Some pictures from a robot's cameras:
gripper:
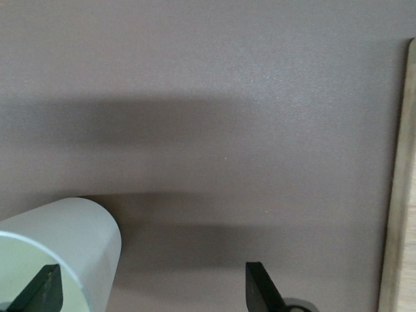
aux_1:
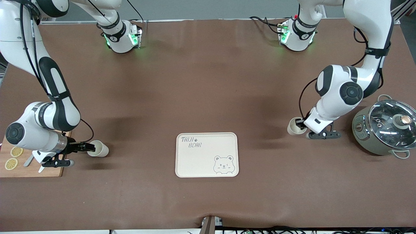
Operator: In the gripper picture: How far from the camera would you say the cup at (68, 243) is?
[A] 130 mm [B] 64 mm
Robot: A
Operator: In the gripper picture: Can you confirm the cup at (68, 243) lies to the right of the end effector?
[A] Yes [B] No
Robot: B
